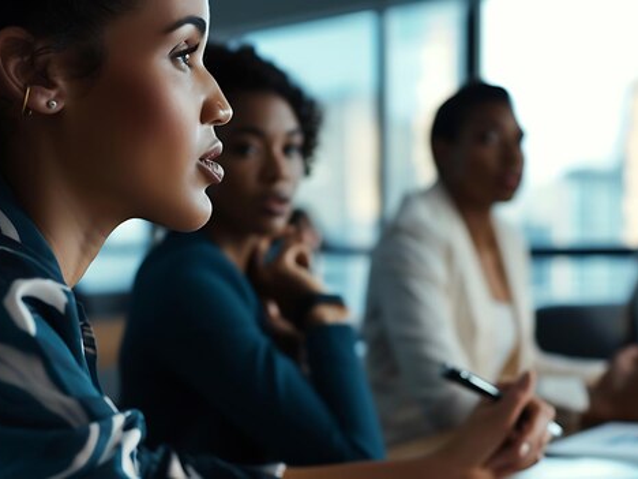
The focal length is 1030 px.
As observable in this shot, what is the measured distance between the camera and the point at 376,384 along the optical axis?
1.41 metres

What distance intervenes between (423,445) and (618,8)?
0.76 metres

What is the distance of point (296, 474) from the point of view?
0.75 m

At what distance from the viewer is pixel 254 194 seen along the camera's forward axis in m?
1.08

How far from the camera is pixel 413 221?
1.43 metres

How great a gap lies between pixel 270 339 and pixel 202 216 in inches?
21.4

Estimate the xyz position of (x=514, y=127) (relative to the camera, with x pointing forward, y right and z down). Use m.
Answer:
(1.06, 0.20, -0.11)

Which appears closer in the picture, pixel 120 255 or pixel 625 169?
pixel 625 169

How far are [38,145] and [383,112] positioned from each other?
4506 millimetres

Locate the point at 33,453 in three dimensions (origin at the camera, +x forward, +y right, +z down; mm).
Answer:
(403, -111, 83)

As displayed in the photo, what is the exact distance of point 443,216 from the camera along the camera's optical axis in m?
1.42

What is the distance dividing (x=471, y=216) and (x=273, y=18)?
183 centimetres

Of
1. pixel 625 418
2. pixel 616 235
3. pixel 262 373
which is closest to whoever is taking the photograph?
pixel 262 373

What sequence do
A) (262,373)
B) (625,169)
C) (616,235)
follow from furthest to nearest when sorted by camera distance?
(616,235) → (625,169) → (262,373)

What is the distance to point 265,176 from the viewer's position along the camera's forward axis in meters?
1.08

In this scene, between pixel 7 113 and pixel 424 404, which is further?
pixel 424 404

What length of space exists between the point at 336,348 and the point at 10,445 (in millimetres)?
667

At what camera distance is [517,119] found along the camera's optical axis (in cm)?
103

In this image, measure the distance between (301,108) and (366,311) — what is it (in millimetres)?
411

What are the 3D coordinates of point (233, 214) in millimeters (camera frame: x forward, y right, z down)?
(1097, -90, -26)

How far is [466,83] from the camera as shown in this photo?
120 cm

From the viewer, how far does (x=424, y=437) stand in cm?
121

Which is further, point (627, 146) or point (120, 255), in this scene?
point (120, 255)
